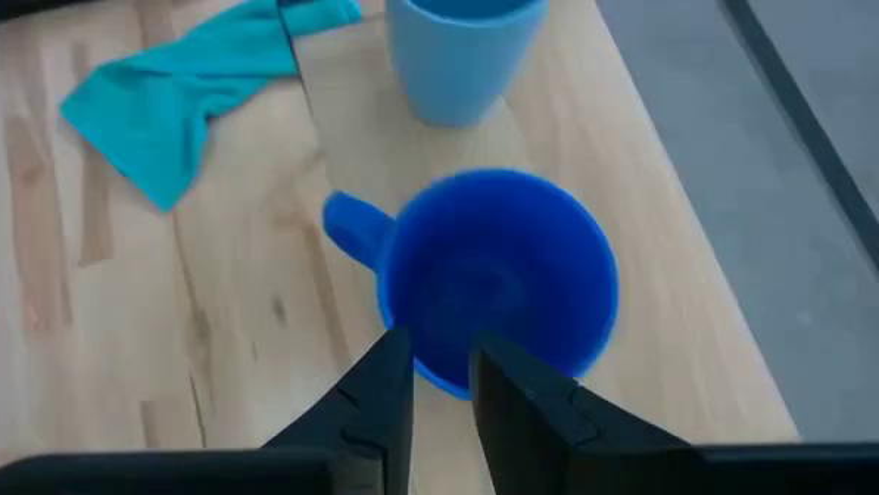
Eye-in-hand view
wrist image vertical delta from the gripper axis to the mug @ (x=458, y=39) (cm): up: 7.3
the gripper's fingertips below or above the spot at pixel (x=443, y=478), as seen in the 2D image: above
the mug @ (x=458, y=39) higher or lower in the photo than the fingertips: higher
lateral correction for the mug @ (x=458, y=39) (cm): right: 1.1
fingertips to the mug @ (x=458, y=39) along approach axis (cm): 12.2
